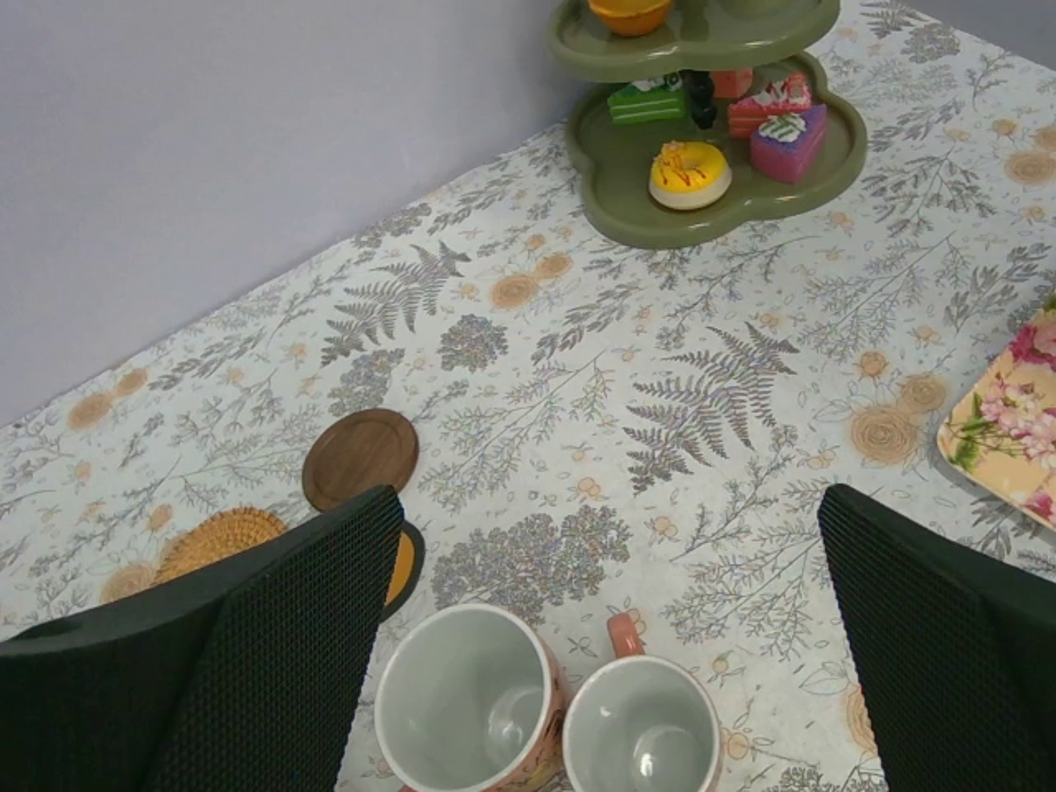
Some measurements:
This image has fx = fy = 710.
in the photo, does the dark coaster at (365, 449) have to go down or up to get to the purple cake slice?
A: down
B: up
=> B
If the yellow donut were picked up and set down at the dark coaster at (365, 449), which way would it have moved across the image: left or right?
A: right
B: left
=> B
With respect to the purple cake slice, is the dark coaster at (365, 449) on the right or the left as seen in the photo?
A: left
B: right
=> A
Toward which side of the frame must the purple cake slice be moved to get to the woven coaster at (233, 528)? Pick left or right.
A: right
B: left
=> B
Is the yellow donut under 9 cm across?
A: No
B: Yes
=> B
